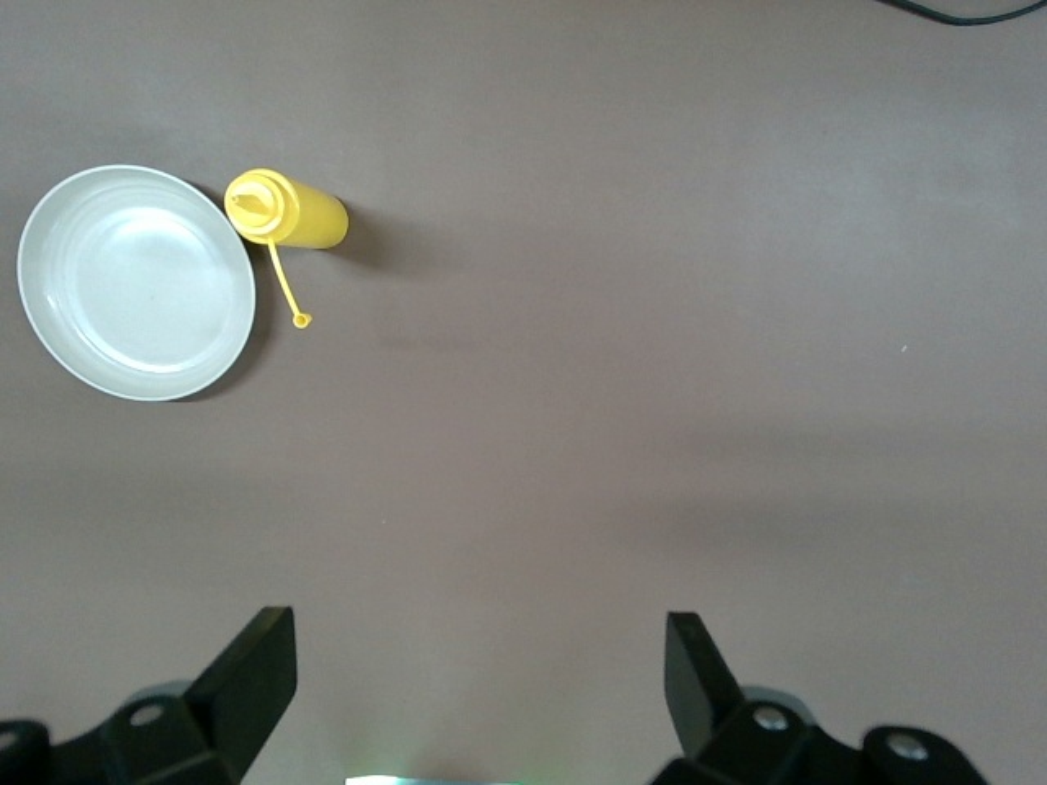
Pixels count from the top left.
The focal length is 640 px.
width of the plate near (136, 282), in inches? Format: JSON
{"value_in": 7.8}
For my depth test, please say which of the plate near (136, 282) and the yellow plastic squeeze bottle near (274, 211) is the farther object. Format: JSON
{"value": "plate"}
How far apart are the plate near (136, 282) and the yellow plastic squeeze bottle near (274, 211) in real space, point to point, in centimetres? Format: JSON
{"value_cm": 23.4}
